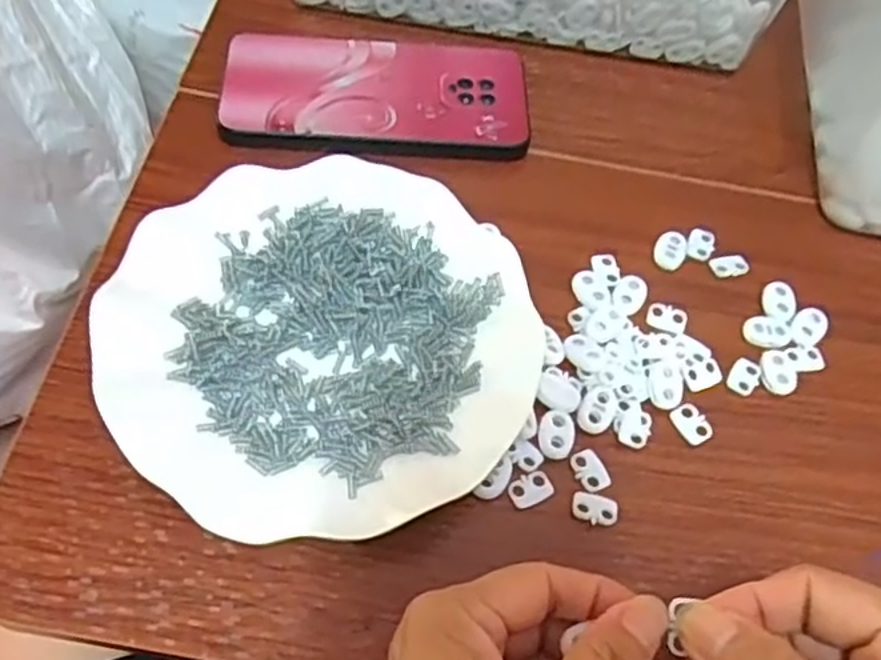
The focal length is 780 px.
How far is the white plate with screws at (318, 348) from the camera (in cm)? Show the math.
Edges: (88, 342), (546, 342)
Actual span across the line of sight ≈ 20.2 cm
Span in pixels = 546 − 88 = 458 px
Distance = focal length × actual span ÷ span in pixels = 780 × 20.2 ÷ 458 = 34.4 cm
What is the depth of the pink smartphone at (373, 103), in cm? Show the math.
Edges: (220, 89), (529, 109)
Actual span across the line of sight ≈ 17.0 cm
Span in pixels = √((529 − 220)² + (109 − 89)²) = 310 px
Distance = focal length × actual span ÷ span in pixels = 780 × 17.0 ÷ 310 = 42.8 cm
